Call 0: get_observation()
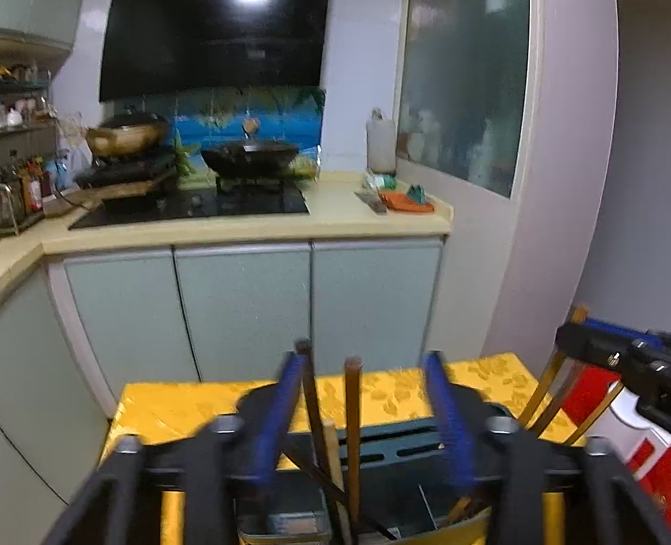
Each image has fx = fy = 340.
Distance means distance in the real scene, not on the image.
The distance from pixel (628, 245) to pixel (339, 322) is 174 centimetres.
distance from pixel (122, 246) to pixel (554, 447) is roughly 93 centimetres
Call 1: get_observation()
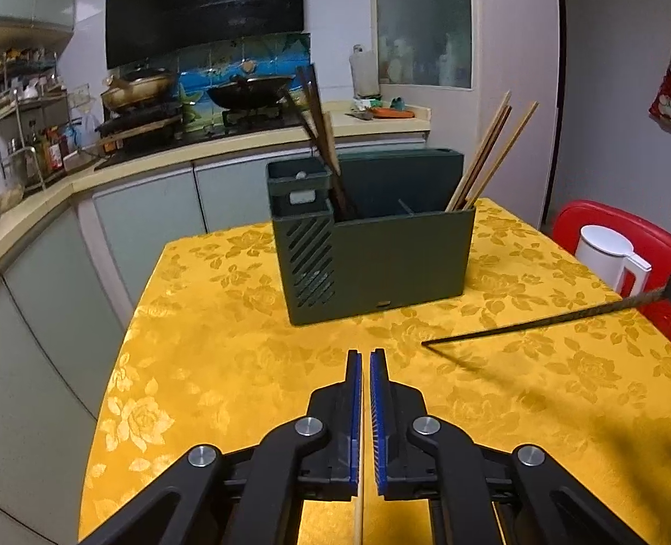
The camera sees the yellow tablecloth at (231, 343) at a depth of 35 centimetres.
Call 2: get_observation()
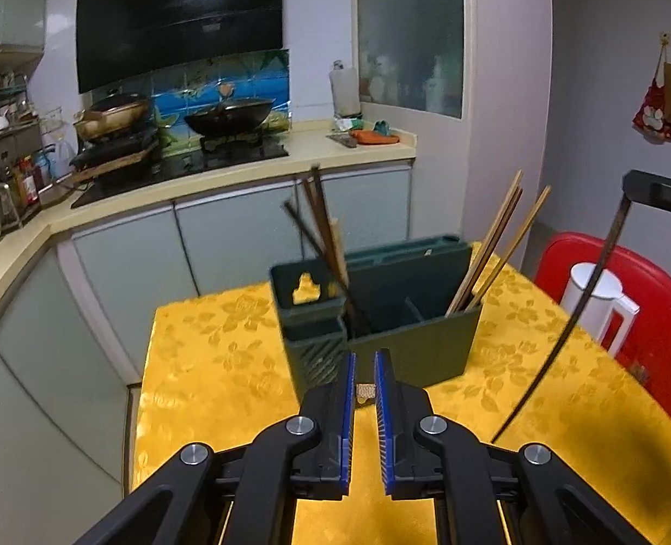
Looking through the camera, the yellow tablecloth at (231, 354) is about 45 centimetres away.
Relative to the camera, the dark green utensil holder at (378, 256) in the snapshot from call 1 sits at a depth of 33 centimetres.
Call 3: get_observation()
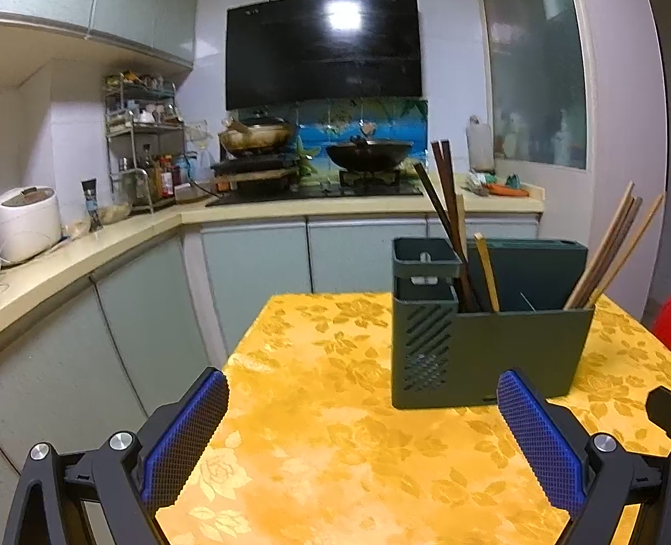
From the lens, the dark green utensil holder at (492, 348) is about 28 centimetres away.
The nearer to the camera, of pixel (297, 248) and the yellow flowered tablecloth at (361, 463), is the yellow flowered tablecloth at (361, 463).
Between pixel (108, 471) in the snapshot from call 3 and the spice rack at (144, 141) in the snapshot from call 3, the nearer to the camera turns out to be pixel (108, 471) in the snapshot from call 3.
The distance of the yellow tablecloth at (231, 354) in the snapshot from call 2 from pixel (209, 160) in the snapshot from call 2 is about 77 centimetres.
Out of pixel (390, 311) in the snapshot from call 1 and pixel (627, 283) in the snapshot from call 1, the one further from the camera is pixel (627, 283) in the snapshot from call 1.
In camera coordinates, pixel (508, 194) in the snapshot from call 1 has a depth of 89 centimetres.
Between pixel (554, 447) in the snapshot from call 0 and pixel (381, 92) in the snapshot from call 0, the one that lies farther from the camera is pixel (381, 92) in the snapshot from call 0.
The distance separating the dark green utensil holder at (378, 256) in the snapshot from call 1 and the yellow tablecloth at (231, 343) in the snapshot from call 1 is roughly 18 centimetres.
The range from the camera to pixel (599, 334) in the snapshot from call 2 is 57 centimetres.
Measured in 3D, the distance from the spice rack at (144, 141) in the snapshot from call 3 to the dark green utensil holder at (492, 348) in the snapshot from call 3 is 148 centimetres.
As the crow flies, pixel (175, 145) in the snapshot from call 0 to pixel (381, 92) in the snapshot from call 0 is 86 centimetres.
